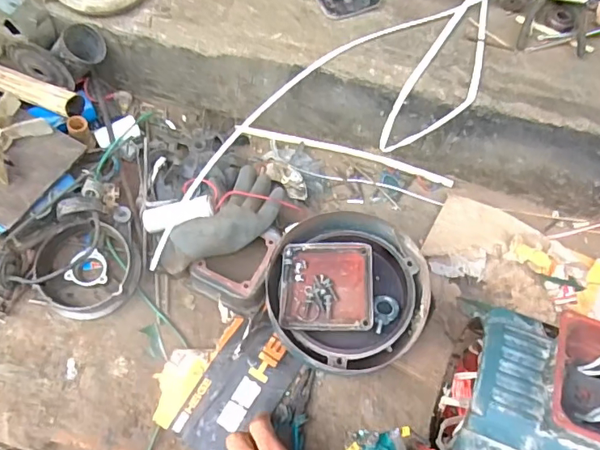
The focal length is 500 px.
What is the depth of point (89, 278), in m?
0.62
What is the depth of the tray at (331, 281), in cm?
59.9
